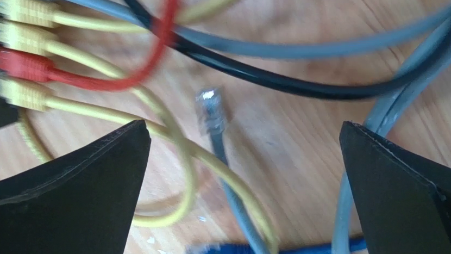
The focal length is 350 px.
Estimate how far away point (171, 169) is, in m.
0.197
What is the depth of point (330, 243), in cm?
18.5
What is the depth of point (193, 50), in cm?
14.1
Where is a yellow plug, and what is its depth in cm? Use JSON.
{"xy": [27, 38], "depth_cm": 16.6}
